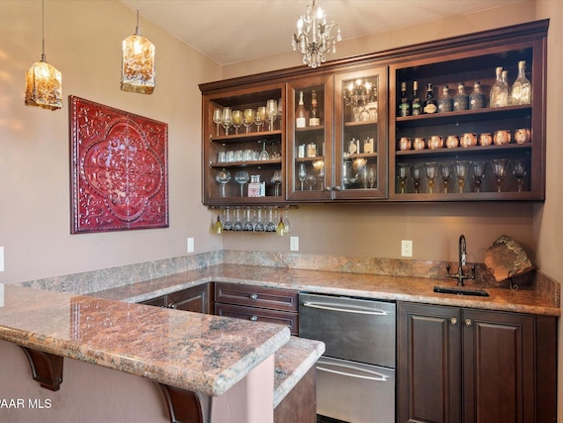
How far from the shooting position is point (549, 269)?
6.11ft

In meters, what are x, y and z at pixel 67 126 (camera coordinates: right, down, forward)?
(-1.18, -0.47, 1.83)

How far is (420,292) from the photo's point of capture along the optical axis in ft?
6.69

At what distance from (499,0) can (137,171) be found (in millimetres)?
2598

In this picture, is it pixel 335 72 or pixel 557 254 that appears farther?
pixel 335 72

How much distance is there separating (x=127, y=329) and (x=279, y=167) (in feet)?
7.29

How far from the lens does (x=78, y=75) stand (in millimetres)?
1889

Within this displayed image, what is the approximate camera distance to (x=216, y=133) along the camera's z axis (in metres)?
2.94

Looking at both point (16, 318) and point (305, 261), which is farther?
point (305, 261)

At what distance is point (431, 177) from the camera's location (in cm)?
236

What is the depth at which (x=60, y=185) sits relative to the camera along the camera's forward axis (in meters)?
1.80

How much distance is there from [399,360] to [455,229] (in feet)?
3.29

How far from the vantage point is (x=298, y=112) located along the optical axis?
2.61 meters

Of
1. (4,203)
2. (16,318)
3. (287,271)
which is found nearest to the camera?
(16,318)

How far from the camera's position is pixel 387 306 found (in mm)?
2027

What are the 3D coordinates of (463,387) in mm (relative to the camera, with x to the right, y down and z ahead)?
(987, 956, 1876)

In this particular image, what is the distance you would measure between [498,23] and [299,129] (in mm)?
1471

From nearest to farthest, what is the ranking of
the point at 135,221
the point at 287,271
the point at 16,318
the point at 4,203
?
the point at 16,318, the point at 4,203, the point at 135,221, the point at 287,271

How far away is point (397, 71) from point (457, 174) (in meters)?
0.80

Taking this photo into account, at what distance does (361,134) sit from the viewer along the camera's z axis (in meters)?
2.43

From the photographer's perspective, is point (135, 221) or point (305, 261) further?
point (305, 261)

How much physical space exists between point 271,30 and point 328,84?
1.99 feet

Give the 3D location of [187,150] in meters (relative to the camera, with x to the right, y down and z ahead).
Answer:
(-0.77, -0.50, 2.76)
